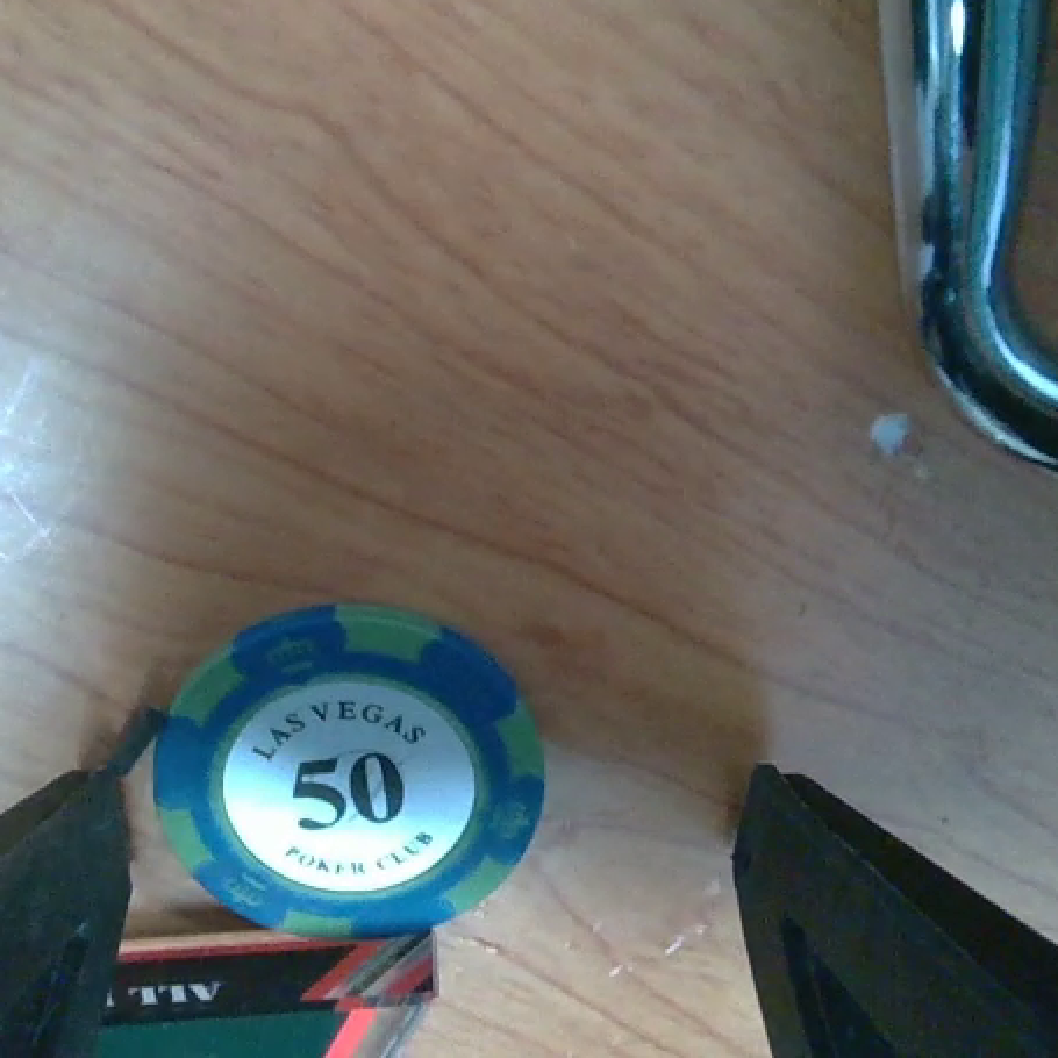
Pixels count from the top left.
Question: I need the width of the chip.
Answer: The chip: about 0.039 metres.

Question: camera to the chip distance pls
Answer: The depth is 0.090 metres.

